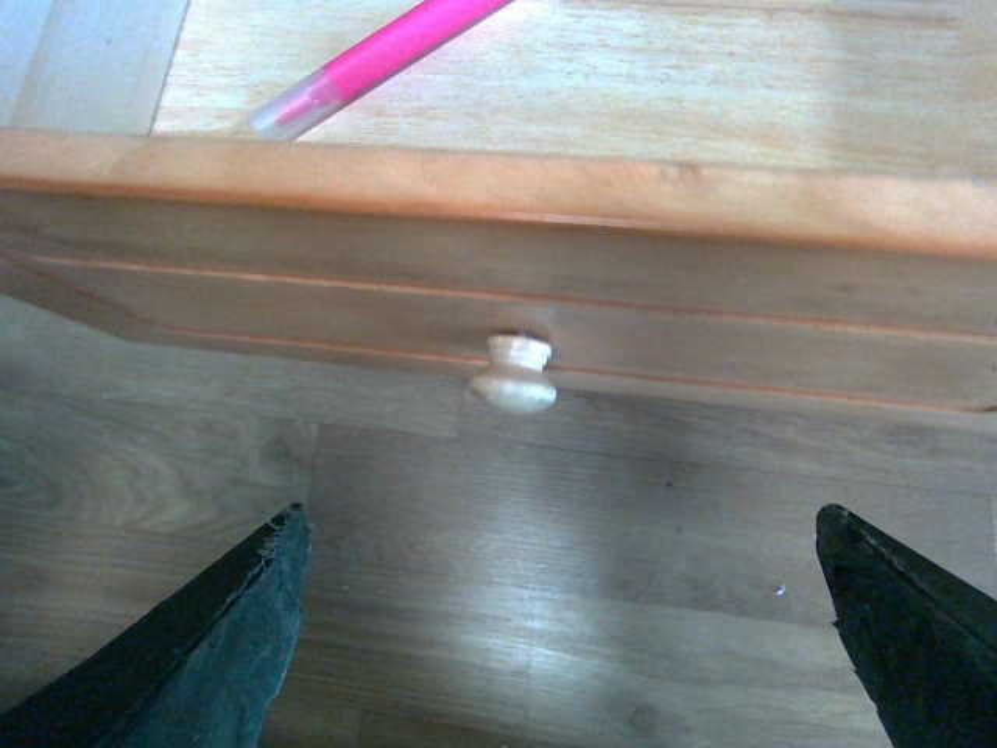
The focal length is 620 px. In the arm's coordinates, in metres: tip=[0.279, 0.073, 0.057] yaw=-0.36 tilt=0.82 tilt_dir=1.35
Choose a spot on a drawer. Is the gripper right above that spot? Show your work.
Drawer: pixel (701, 296)
Spot straight below the gripper: (577, 557)
Gap right in the image: about 0.031 m
Gap up in the image: about 0.048 m
Image right, in the arm's axes = (cos(yaw), sin(yaw)) = (cos(-0.36), sin(-0.36)) = (0.936, -0.352)
Image up, in the arm's axes = (-sin(yaw), cos(yaw)) = (0.352, 0.936)
Move = gap right * image right + gap up * image up = 0.031 * (0.936, -0.352) + 0.048 * (0.352, 0.936) = (0.046, 0.034) m
New position = tip + move = (0.279, 0.073) + (0.046, 0.034) = (0.325, 0.107) m
Length of the move = sqrt(0.046^2 + 0.034^2) = 0.057 m
Lined up (within 0.02 m)? 0.057 >= 0.02, so no
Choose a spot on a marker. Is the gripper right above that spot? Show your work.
Marker: pixel (390, 55)
Spot straight below the gripper: (577, 557)
Gap right in the image: about -0.066 m
Gap up in the image: about 0.183 m
Image right, in the arm's axes = (cos(yaw), sin(yaw)) = (cos(-0.36), sin(-0.36)) = (0.936, -0.352)
Image up, in the arm's axes = (-sin(yaw), cos(yaw)) = (0.352, 0.936)
Move = gap right * image right + gap up * image up = -0.066 * (0.936, -0.352) + 0.183 * (0.352, 0.936) = (0.003, 0.195) m
New position = tip + move = (0.279, 0.073) + (0.003, 0.195) = (0.282, 0.268) m
Length of the move = sqrt(0.003^2 + 0.195^2) = 0.195 m
Lined up (within 0.02 m)? 0.195 >= 0.02, so no
